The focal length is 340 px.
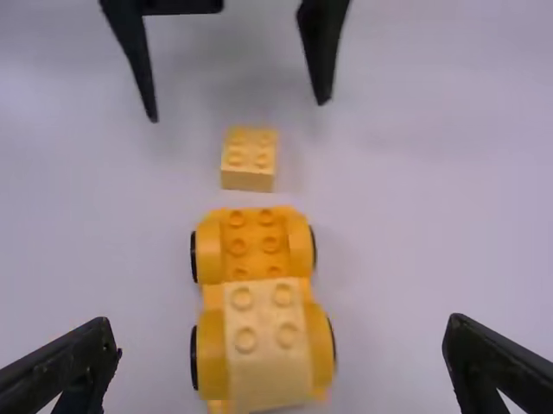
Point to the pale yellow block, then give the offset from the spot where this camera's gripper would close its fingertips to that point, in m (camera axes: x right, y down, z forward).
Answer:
[248,180], offset (-0.018, -0.053, 0.112)

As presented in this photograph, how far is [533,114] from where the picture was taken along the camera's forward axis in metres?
0.284

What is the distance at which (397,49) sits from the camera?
31.6 cm

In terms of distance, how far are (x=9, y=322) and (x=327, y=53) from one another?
216 mm

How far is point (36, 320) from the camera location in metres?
0.163

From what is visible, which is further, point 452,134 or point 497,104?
point 497,104

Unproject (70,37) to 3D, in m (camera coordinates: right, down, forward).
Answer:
(-0.174, -0.146, 0.281)

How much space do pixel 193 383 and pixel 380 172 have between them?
172 mm

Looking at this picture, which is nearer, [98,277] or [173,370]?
[173,370]

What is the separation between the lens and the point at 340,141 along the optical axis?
246 millimetres

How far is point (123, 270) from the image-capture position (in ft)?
0.592

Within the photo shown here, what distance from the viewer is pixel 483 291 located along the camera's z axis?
19.3 centimetres

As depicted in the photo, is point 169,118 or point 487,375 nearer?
point 487,375

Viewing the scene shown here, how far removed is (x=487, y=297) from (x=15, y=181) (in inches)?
11.28

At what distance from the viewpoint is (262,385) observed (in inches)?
5.10

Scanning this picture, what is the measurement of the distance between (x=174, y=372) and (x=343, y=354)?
0.269 feet

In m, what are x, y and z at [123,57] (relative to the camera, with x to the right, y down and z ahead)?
(-0.126, -0.126, 0.274)

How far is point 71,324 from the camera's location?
164 millimetres
